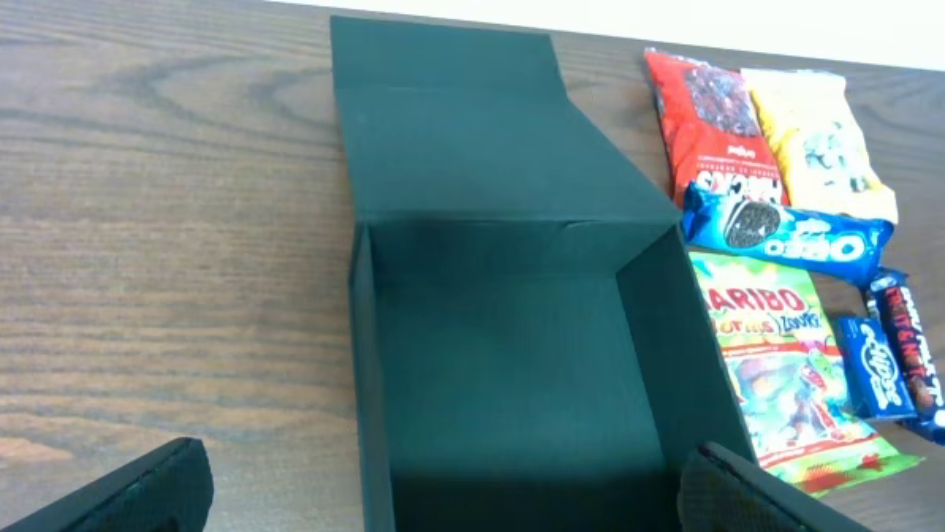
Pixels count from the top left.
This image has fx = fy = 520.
Am I, at my fingertips, closer than 55 centimetres to the blue packet at (x=820, y=243)? Format: JSON -> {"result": true}
